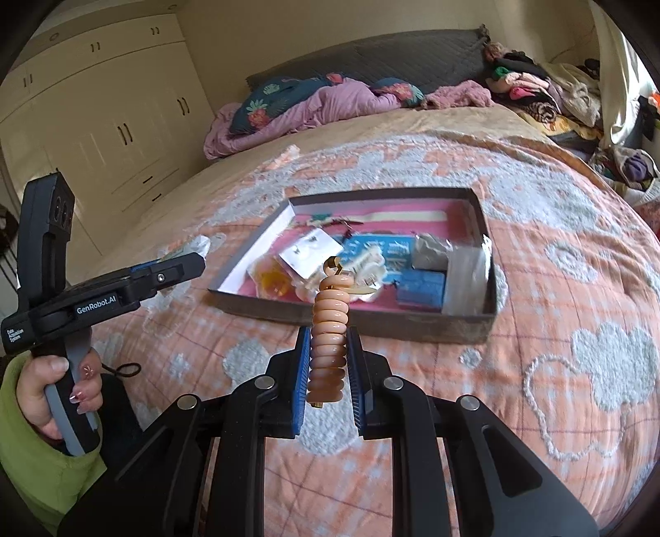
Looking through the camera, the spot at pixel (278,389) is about 73 millimeters away.
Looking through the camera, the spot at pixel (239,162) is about 1166 millimeters away.
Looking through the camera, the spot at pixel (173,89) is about 1780 millimeters away.
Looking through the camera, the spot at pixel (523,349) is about 156 millimeters away.
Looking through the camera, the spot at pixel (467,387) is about 160 millimeters away.
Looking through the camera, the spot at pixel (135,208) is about 1746 millimeters away.
